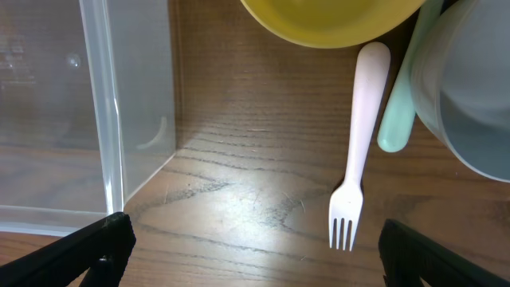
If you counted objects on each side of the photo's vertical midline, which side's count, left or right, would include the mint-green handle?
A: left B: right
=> B
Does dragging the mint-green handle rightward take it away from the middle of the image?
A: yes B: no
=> A
